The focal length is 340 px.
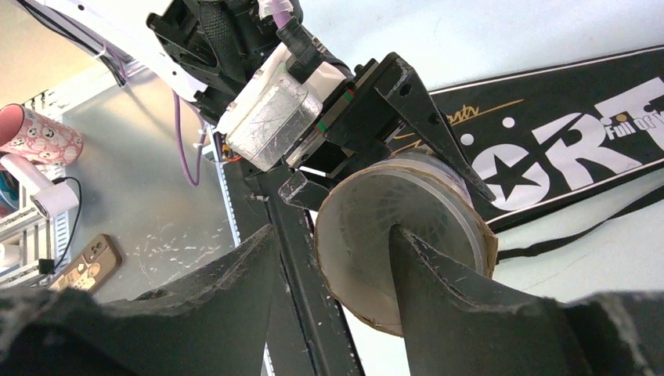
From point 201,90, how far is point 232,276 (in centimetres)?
42.8

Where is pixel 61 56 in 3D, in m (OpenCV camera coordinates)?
(-0.666, -0.322, 0.812)

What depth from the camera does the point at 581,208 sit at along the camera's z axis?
43.8 cm

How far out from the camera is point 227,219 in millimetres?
569

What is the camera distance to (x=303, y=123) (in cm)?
14.9

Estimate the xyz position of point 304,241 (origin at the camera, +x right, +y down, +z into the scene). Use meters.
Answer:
(-0.048, 0.083, 0.526)

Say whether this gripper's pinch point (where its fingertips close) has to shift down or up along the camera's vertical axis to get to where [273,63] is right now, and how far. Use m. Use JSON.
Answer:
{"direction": "up", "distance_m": 0.073}

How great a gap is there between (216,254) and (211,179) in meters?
0.136

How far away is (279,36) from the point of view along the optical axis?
0.146 m

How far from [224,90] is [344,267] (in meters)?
0.216

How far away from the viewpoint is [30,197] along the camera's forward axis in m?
0.604

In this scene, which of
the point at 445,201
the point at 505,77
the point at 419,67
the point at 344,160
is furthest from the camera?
the point at 419,67

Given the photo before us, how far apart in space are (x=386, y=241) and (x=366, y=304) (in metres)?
0.027

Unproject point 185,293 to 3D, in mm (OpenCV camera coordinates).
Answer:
(-33, 23, 74)

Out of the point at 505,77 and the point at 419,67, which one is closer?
the point at 505,77

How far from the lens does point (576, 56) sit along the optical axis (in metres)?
0.494

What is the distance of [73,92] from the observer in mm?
766

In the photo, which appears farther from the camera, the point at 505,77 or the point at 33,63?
the point at 33,63

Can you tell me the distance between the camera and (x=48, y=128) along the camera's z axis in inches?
24.96

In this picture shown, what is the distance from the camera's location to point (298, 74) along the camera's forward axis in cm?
14.5

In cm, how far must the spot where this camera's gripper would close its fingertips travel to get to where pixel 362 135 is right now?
8.2

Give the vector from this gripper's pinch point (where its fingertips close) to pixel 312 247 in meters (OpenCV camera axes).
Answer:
(-0.034, 0.072, 0.370)

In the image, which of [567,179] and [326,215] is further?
[567,179]

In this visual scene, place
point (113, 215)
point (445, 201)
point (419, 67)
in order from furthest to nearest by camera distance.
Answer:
point (113, 215), point (419, 67), point (445, 201)

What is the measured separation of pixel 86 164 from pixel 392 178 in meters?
0.775

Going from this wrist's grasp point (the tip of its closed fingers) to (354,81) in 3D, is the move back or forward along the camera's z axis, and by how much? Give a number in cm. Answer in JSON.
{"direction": "forward", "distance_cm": 4.6}

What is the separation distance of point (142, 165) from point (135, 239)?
14.4 cm
